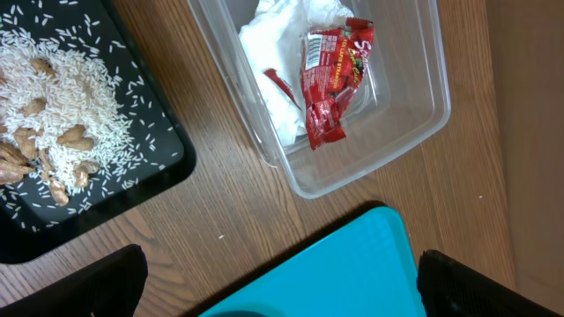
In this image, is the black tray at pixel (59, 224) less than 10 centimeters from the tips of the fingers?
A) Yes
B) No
B) No
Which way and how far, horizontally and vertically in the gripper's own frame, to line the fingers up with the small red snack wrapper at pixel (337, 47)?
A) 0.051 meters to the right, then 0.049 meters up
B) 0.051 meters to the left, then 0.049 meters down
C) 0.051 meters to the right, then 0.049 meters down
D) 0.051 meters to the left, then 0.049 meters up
A) 0.051 meters to the right, then 0.049 meters up
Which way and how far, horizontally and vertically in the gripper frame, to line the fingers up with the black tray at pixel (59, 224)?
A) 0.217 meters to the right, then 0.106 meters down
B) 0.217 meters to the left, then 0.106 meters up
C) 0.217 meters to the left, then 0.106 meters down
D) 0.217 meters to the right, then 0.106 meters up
C) 0.217 meters to the left, then 0.106 meters down
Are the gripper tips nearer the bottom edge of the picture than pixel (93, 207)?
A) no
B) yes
B) yes
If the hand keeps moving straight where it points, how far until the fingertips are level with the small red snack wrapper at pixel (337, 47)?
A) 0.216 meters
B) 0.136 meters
A) 0.216 meters
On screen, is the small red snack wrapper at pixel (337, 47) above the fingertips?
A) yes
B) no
A) yes
